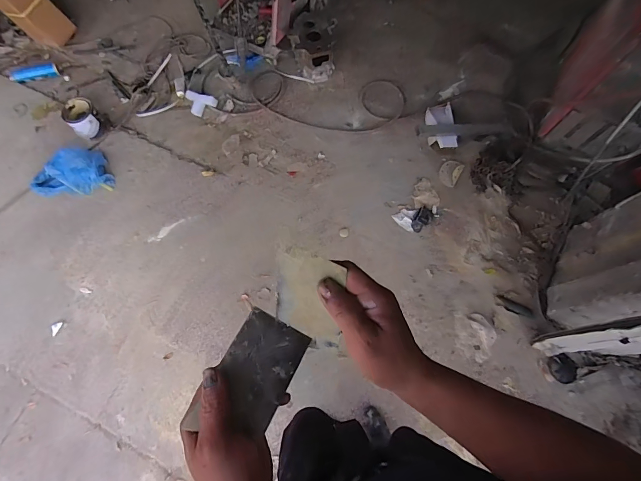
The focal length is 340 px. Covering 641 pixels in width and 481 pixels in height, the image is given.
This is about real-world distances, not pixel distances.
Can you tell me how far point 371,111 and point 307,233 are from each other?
0.744 meters

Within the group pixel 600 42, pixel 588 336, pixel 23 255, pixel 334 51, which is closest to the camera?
pixel 588 336

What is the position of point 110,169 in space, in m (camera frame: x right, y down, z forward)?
(-1.053, -0.354, 1.730)

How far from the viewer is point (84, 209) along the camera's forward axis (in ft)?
5.420

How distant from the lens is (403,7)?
204.3 cm

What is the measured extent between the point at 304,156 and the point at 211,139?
0.494m

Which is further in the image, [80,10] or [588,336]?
[80,10]

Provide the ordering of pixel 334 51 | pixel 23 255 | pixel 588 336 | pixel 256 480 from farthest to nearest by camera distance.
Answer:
pixel 334 51 > pixel 23 255 > pixel 588 336 > pixel 256 480

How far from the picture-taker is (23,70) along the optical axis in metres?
1.964

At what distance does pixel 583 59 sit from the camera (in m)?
1.357

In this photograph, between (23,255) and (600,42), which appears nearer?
(600,42)

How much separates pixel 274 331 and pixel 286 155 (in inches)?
57.91

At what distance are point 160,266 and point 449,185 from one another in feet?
4.585

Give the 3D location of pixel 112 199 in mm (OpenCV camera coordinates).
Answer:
(-1008, -199, 1670)

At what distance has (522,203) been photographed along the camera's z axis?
1599 millimetres

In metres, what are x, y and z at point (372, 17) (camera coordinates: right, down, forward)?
(0.305, -1.303, 2.008)

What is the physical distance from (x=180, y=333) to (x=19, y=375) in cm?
68.2

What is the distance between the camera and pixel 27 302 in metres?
1.519

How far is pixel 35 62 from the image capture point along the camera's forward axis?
77.83 inches

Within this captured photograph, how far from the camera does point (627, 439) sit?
4.206ft

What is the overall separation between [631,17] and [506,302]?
1083 millimetres

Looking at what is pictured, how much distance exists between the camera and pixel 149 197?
5.533 ft

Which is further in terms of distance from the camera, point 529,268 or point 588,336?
point 529,268
